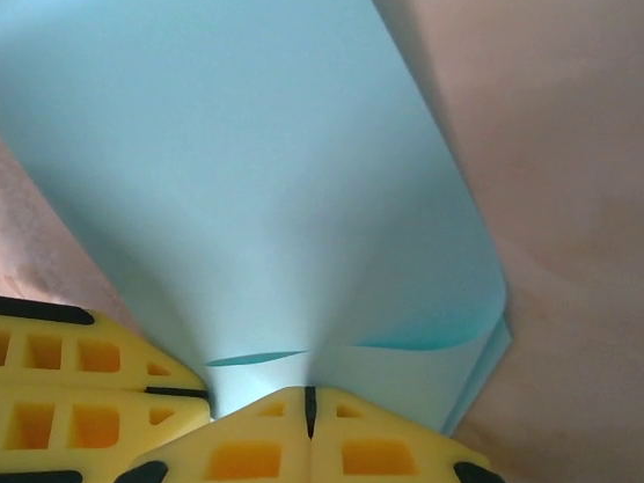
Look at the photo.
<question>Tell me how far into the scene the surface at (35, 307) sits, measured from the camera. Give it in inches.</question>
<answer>4</answer>
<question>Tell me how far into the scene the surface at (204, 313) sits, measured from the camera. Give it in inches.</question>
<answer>4</answer>
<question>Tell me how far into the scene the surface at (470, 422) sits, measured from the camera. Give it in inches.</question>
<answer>3</answer>
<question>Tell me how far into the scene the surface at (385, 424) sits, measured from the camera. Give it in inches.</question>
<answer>3</answer>
